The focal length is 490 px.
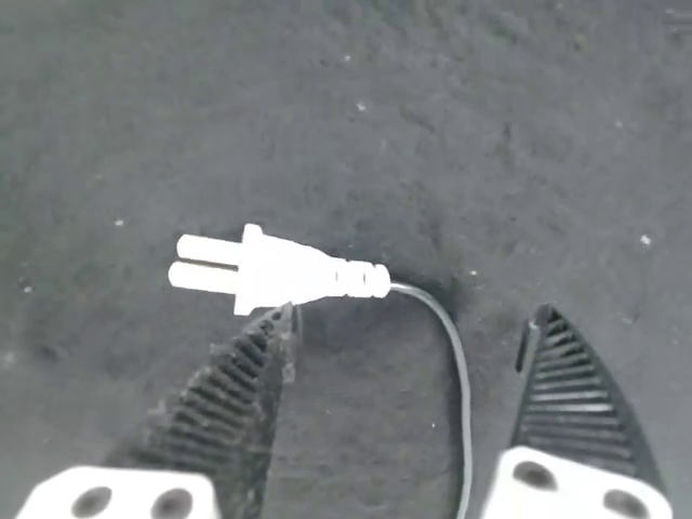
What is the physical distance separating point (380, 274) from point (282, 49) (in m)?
0.062

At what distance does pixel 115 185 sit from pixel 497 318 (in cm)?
11.1

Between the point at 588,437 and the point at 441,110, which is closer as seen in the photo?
the point at 588,437

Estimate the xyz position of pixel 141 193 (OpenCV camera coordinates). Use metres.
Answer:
(-0.049, -0.015, 0.120)

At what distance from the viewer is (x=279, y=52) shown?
10.7cm

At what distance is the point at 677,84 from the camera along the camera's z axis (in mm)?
116

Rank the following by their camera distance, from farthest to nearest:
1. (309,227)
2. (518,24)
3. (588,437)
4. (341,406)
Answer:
(341,406) → (309,227) → (518,24) → (588,437)

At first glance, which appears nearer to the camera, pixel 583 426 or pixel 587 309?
pixel 583 426

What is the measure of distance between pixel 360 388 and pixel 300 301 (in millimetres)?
41

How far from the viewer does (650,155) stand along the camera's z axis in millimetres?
124

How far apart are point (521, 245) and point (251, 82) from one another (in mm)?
82

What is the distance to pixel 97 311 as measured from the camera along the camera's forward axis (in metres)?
0.136

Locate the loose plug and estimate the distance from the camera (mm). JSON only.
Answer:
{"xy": [276, 271], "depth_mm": 133}

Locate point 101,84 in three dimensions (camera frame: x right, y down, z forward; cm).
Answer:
(-5.2, -3.7, 10.8)

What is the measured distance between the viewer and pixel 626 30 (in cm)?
10.9

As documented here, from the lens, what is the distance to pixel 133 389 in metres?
0.151

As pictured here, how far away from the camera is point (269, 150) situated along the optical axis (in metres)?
0.117

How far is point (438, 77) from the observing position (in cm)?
11.2
